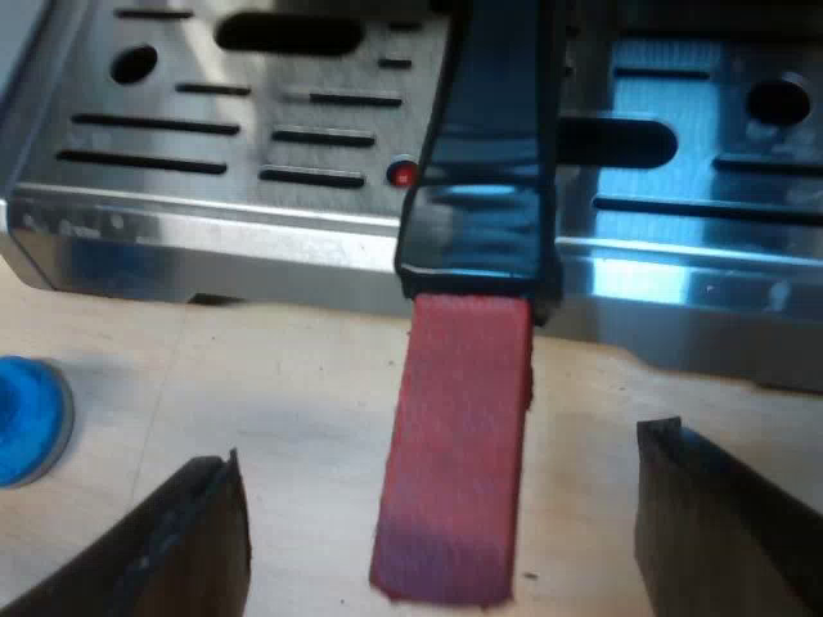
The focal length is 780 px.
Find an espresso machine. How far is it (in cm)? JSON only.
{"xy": [256, 244], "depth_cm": 26.0}
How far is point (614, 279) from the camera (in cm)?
23.3
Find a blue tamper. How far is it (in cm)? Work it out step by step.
Position in the image: (25, 419)
Edge pixels: (37, 359), (37, 477)
Size in the image = 477 - 359 = 118 px
Actual size ~ 4.6 cm
Depth = focal length * actual size / size in the image = 780 * 4.6 / 118 = 30.4 cm
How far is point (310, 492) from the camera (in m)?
0.281
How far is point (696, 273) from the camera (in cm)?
22.7
